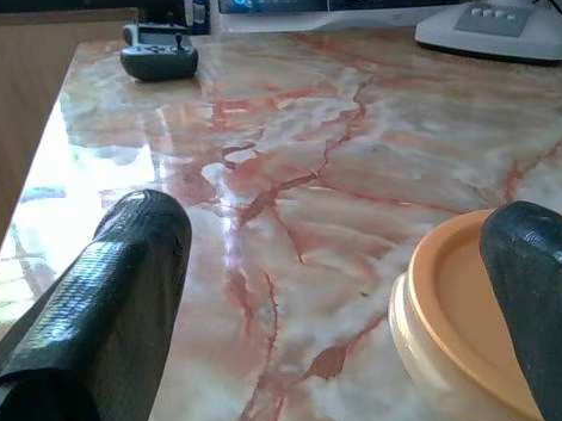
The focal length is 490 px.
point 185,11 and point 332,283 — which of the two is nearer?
point 332,283

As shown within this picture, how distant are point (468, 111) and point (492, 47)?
25.1 cm

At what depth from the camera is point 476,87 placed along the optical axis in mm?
579

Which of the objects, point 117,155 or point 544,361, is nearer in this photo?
point 544,361

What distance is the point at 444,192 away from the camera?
13.85 inches

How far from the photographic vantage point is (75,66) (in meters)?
0.650

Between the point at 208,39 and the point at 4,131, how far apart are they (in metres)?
0.530

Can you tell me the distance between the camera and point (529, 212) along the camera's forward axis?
0.091 m

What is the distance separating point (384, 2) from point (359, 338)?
905 mm

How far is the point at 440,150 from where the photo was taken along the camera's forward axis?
417 millimetres

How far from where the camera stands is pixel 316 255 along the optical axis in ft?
0.947

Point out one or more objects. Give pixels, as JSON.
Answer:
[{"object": "bowl", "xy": [487, 329]}]

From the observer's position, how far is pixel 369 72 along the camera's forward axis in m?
0.630

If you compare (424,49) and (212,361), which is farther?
(424,49)

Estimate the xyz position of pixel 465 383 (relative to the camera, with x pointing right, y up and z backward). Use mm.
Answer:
(56, -53, -145)

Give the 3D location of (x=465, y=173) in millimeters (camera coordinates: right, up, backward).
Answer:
(148, 30, -379)

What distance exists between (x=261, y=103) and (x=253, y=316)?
0.322 meters

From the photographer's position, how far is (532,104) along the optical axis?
528 millimetres
